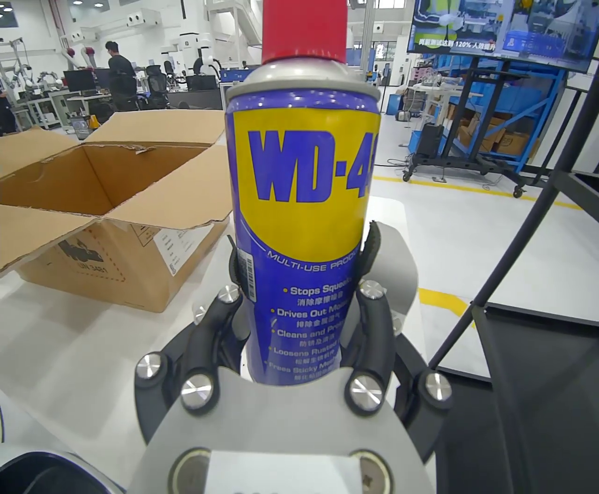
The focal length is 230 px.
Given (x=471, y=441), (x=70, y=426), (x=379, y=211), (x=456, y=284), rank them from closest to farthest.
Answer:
(x=70, y=426) → (x=379, y=211) → (x=471, y=441) → (x=456, y=284)

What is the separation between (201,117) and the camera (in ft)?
1.43

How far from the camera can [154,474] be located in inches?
1.71

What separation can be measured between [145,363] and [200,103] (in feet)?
14.77

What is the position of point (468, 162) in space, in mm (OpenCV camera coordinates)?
(1796, -784, 2101)

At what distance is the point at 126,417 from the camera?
0.22 metres

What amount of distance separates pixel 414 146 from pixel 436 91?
584 mm

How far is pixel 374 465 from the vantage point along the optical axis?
0.04 m

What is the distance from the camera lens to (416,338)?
274mm

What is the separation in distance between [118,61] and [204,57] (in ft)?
4.55

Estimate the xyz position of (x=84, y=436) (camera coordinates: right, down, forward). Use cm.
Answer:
(-20.3, 19.7, 20.2)

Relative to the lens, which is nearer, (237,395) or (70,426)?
(237,395)

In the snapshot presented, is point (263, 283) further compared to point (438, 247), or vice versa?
point (438, 247)

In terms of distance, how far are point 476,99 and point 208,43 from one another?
4.36 meters

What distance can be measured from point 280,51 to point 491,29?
8.582 feet

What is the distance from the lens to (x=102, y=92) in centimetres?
357.5

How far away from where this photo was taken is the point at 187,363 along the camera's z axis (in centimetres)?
6.6

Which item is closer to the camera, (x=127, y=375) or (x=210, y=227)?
(x=127, y=375)

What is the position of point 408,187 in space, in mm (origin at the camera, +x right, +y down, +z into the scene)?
(1135, -502, 2066)

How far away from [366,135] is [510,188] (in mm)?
2924

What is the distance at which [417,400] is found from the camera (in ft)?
0.21

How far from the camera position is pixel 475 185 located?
6.742ft

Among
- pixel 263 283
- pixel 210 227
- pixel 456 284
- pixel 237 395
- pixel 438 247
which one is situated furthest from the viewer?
pixel 438 247
